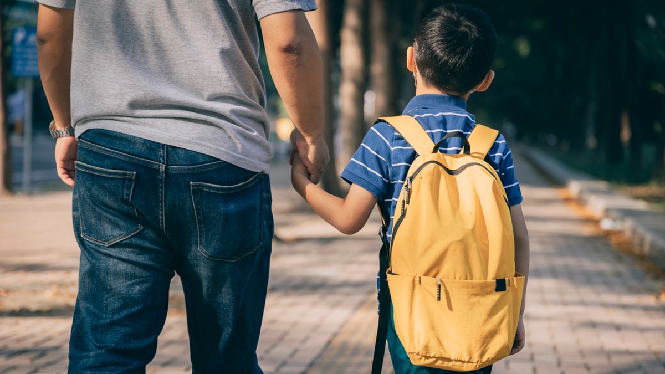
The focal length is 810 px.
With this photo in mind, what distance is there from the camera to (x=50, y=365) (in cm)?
431

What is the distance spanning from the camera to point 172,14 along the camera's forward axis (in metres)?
2.16

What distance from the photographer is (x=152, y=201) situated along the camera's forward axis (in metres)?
2.14

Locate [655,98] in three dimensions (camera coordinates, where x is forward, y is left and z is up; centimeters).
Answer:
(2098, -835, 229)

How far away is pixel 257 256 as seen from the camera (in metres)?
2.29

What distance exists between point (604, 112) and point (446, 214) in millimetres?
24011

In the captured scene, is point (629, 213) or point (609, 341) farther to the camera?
point (629, 213)

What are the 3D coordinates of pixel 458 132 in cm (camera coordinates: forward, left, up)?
(231, -36, 15)

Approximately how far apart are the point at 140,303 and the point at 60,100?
705mm

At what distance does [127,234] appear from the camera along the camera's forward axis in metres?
2.14

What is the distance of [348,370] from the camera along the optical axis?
442 centimetres

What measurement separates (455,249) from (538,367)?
2.67 meters

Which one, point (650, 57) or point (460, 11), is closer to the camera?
point (460, 11)

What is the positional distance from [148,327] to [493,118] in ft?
187

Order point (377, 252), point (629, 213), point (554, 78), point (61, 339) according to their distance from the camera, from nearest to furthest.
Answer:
point (61, 339)
point (377, 252)
point (629, 213)
point (554, 78)

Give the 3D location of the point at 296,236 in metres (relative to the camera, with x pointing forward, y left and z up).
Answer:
(9.86, 0.43, -0.60)

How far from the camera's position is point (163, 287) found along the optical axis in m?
2.22

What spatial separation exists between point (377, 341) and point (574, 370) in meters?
2.42

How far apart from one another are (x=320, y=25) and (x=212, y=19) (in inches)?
374

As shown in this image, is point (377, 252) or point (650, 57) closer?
point (377, 252)

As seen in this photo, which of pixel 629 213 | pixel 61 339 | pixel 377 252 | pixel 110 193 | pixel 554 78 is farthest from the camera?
pixel 554 78

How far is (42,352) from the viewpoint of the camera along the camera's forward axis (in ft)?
14.9

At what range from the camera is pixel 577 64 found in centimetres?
3444
